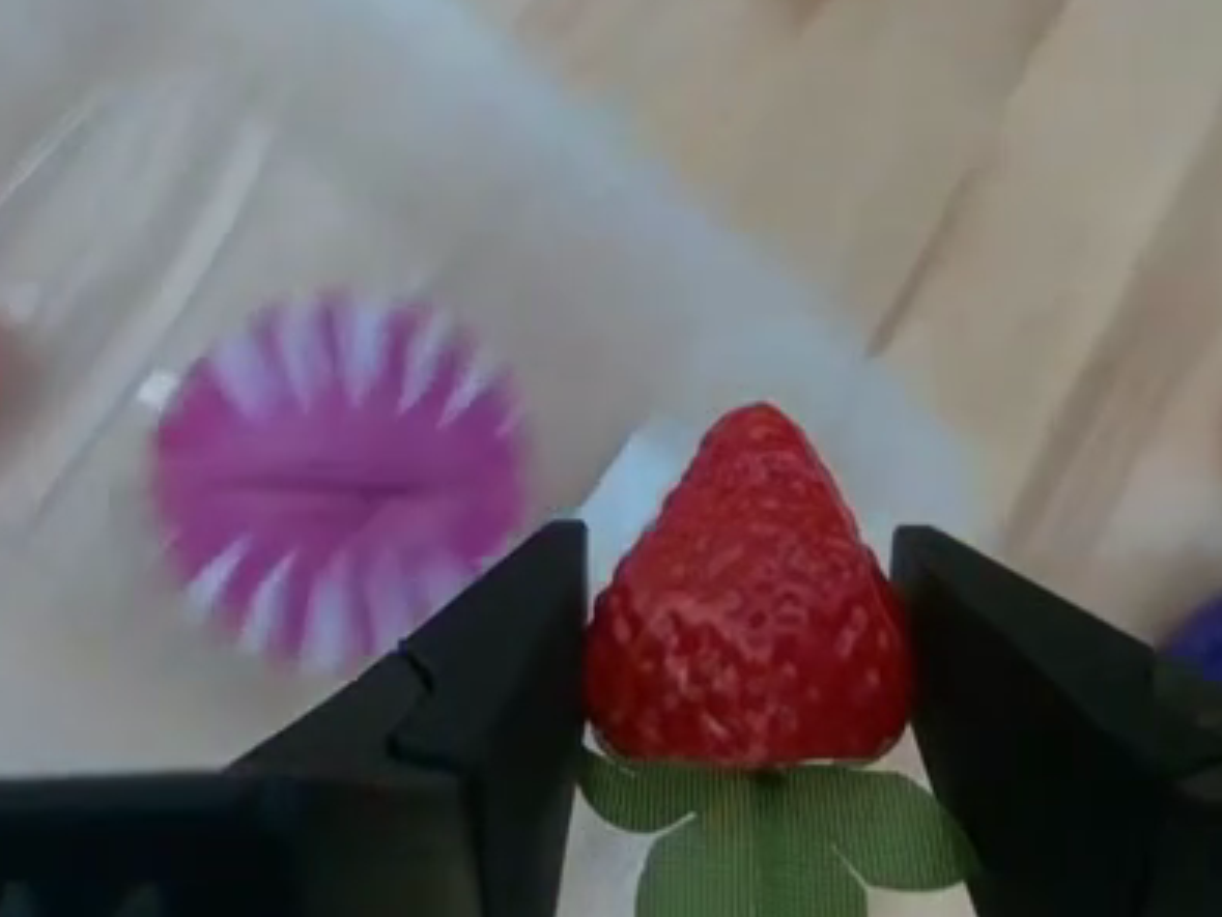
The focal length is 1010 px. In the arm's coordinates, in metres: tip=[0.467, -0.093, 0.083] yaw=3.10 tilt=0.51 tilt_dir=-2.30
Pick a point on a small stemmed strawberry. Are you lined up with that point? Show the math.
Small stemmed strawberry: at (750, 645)
Spot straight below the gripper: (757, 579)
Error right in the picture: about -0.011 m
Error up in the picture: about -0.002 m
Picture right, in the arm's axes = (cos(yaw), sin(yaw)) = (cos(3.10), sin(3.10)) = (-0.999, 0.042)
Picture up, in the arm's axes = (-sin(yaw), cos(yaw)) = (-0.042, -0.999)
Move = error right * picture right + error up * picture up = -0.011 * (-0.999, 0.042) + (-0.002) * (-0.042, -0.999) = (0.011, 0.002) m
Target = tip + move = (0.467, -0.093) + (0.011, 0.002) = (0.478, -0.091) m
Distance to move = sqrt(0.011^2 + 0.002^2) = 0.011 m
Lined up (within 0.02 m)? 0.011 < 0.02, so yes
